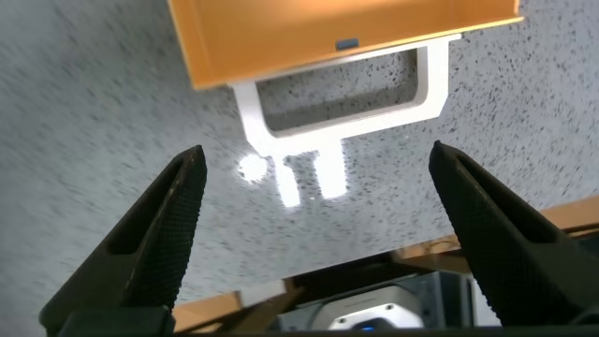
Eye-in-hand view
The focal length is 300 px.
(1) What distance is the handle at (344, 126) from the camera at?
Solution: 8.5 inches
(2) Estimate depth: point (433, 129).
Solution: 10.2 inches
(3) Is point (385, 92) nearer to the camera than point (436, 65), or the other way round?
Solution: point (436, 65)
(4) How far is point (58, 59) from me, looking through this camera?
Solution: 8.0 inches
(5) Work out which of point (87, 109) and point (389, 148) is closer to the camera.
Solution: point (87, 109)
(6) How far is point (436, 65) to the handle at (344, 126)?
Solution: 2.9 inches
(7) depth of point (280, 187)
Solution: 10.1 inches
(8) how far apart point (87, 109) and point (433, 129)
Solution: 10.7 inches
